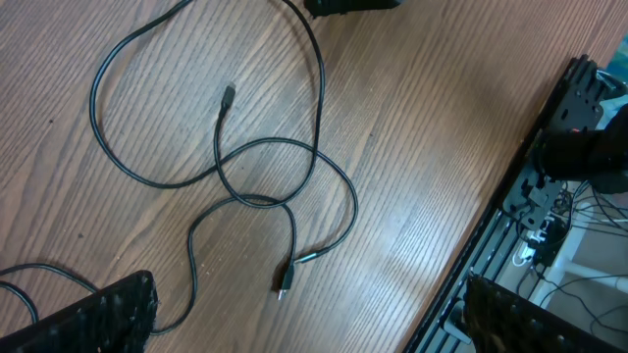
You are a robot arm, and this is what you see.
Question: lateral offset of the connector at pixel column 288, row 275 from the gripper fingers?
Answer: 3.1 centimeters left.

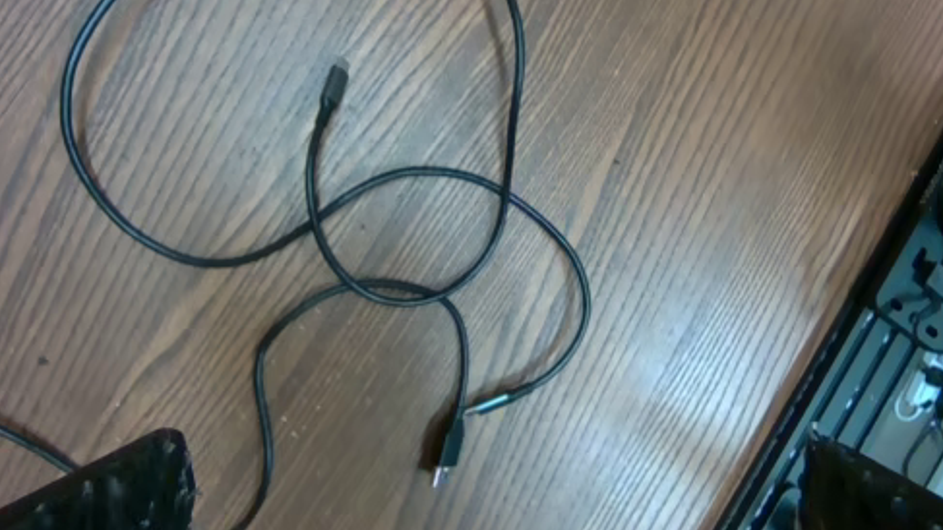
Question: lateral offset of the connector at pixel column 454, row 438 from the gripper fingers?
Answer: 3.1 centimeters left.

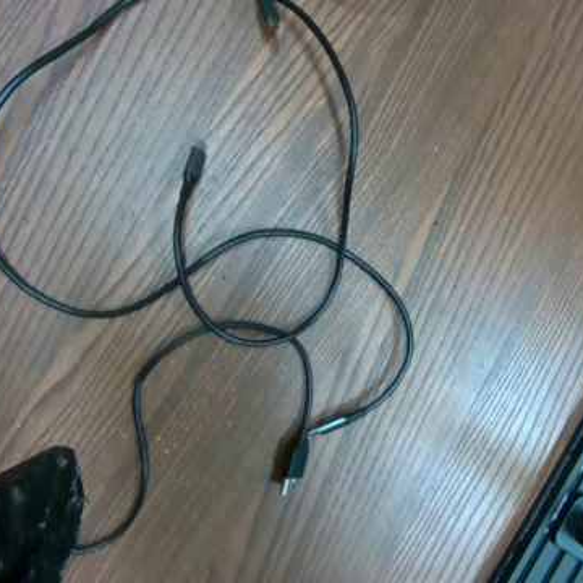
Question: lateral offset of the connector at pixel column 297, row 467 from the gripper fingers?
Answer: 3.3 centimeters left.

